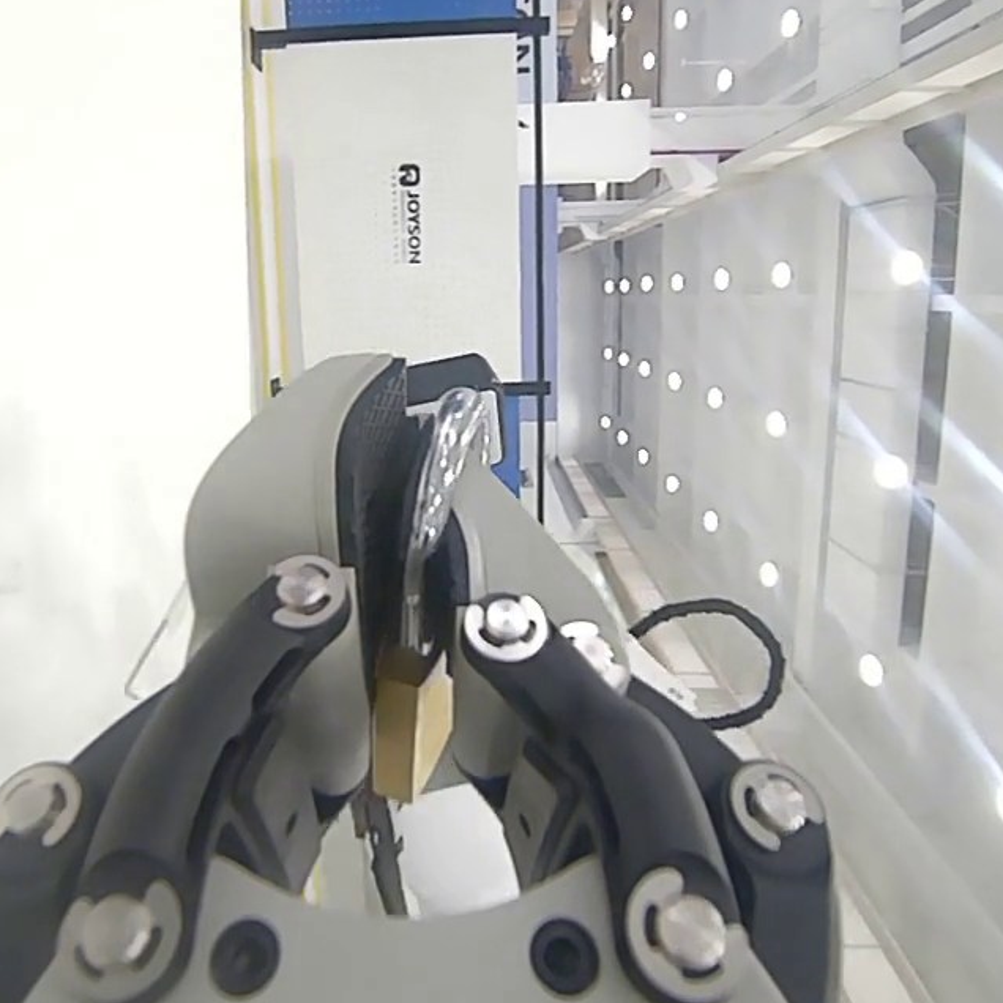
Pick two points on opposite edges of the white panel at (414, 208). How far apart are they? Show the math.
Physical size ≈ 89.3 cm
Edges: (279, 212), (517, 205)
Size in the image = √((517 - 279)² + (212 - 205)²) = 238 px
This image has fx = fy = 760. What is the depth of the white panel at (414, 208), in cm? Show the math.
Depth = focal length · physical size / size in the image = 760 · 89.3 / 238 = 285.2 cm
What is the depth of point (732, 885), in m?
0.07
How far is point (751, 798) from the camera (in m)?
0.08
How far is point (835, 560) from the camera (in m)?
5.25
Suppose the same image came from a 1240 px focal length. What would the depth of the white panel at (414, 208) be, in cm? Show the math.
Depth = focal length · physical size / size in the image = 1240 · 89.3 / 238 = 465.3 cm
